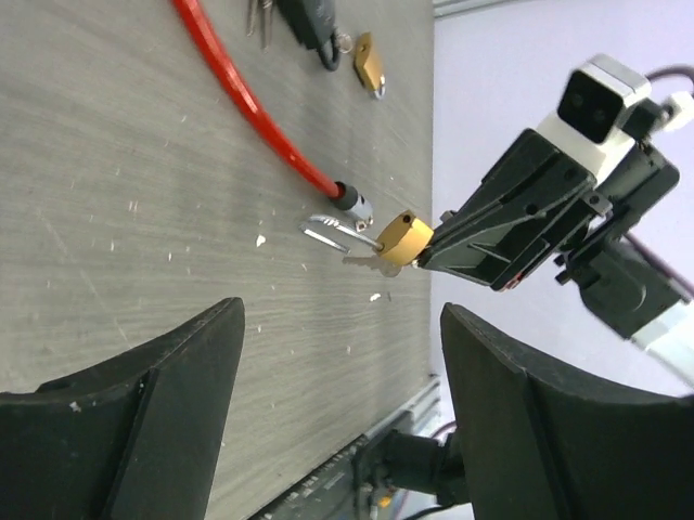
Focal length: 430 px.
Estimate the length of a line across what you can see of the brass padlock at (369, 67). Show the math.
Real size ~ 7.4 cm
Edge pixels: (358, 39), (381, 98)
Size in pixels = sqrt((381 - 358)**2 + (98 - 39)**2) = 63 px
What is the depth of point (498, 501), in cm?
9.4
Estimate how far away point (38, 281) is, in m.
0.169
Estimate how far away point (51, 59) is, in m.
0.174
